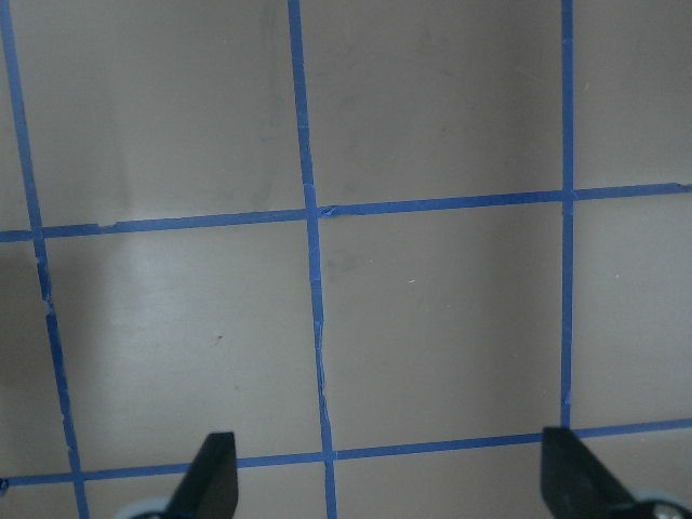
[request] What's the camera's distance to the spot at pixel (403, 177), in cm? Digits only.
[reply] 45.2
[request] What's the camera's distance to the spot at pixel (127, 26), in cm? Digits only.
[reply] 41.9
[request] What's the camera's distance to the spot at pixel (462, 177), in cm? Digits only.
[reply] 45.5
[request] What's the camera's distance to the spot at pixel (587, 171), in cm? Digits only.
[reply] 45.9
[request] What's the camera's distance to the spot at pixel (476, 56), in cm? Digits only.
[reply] 43.7
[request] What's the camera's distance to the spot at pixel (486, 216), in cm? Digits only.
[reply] 46.2
